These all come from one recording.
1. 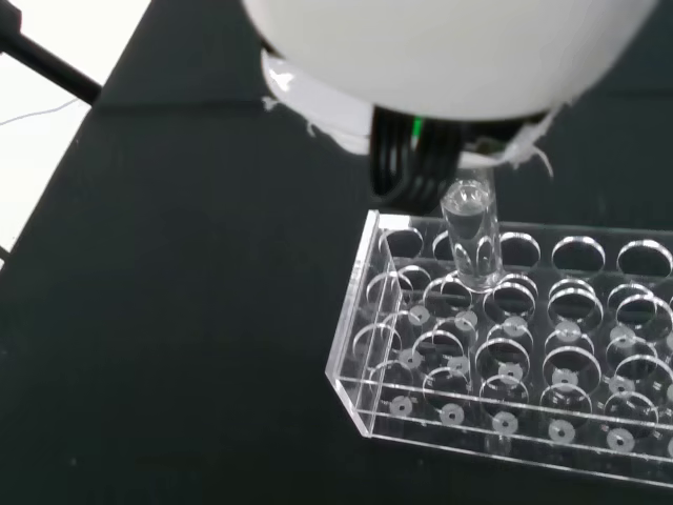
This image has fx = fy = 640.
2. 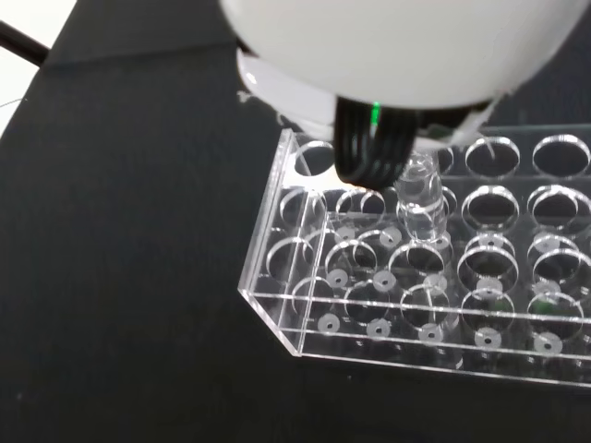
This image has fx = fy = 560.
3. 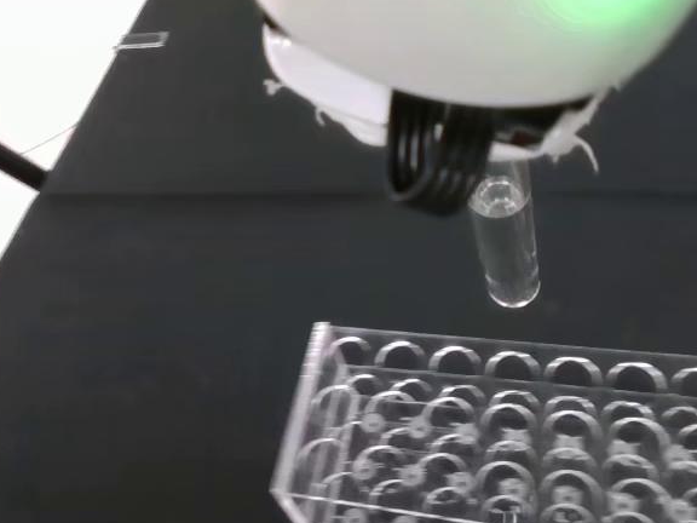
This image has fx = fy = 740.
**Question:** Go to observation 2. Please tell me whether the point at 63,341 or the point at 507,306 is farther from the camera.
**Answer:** point at 63,341

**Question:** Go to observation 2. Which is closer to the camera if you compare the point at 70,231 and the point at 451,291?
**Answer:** point at 451,291

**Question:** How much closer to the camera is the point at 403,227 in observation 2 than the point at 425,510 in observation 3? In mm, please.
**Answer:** 60

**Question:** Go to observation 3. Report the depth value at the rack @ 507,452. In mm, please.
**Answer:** 353

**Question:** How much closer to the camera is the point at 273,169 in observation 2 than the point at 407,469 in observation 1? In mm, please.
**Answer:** 51

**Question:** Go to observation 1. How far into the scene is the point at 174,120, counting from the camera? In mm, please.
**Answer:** 463

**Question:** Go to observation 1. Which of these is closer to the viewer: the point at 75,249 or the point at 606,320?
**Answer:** point at 606,320

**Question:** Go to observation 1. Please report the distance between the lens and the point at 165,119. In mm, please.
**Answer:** 466

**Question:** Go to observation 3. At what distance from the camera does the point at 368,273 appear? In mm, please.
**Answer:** 440

